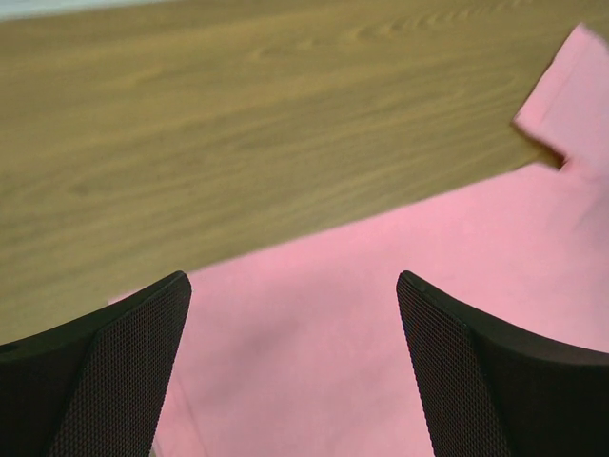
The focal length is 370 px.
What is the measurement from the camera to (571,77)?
37.0 centimetres

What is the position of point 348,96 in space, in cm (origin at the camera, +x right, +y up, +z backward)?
(3.4, 11.3, -30.7)

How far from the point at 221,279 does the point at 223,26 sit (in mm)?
205

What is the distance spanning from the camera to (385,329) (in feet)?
0.860

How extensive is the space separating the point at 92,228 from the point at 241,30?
0.632 ft

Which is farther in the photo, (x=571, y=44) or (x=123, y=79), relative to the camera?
(x=571, y=44)

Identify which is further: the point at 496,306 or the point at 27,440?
the point at 496,306

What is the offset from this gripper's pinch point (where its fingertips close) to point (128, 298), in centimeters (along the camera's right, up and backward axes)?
(-4.7, -0.1, 3.7)

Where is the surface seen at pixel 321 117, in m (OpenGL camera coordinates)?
(0.011, 0.092, -0.296)

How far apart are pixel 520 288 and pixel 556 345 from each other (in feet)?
0.818

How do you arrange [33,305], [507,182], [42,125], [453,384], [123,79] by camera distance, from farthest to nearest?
[507,182]
[123,79]
[42,125]
[33,305]
[453,384]

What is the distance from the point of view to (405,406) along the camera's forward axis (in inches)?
9.90

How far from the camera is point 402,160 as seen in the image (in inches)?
11.88

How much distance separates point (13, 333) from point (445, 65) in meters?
0.386

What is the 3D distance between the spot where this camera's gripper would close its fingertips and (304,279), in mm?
111

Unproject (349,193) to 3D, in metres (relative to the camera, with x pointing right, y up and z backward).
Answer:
(0.032, 0.030, -0.284)

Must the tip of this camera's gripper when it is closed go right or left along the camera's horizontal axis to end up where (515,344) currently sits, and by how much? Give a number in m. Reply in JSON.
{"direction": "right", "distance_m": 0.049}

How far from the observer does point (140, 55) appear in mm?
277

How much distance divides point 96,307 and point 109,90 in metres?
0.153

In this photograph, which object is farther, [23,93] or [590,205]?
[590,205]

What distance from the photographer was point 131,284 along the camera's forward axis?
0.235m

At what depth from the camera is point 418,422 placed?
0.251m

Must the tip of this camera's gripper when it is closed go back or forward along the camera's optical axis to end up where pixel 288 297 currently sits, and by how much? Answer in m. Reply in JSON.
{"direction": "forward", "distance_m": 0.105}

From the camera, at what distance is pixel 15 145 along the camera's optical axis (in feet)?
0.793

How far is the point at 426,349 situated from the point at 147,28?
0.303 meters

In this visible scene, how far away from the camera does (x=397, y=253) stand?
0.916ft

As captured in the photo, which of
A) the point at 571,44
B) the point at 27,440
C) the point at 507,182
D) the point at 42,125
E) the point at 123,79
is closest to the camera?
the point at 27,440
